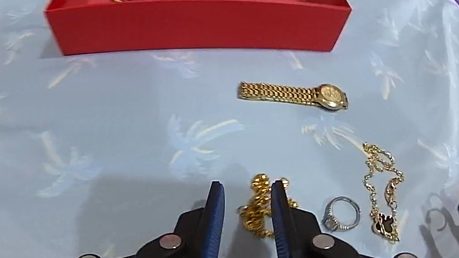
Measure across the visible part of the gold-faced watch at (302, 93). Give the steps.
Real size ~ 7.9 cm
Opposite edges: (239, 85), (347, 99)
Size in the image = sqrt((347 - 239)**2 + (99 - 85)**2) = 109 px
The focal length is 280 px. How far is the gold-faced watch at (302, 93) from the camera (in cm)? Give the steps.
Depth = focal length * real size / size in the image = 280 * 7.9 / 109 = 20.3 cm
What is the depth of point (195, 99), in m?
0.181
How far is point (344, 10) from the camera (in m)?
0.197
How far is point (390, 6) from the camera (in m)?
0.314
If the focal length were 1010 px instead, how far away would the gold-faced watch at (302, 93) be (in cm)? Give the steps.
Depth = focal length * real size / size in the image = 1010 * 7.9 / 109 = 73.2 cm
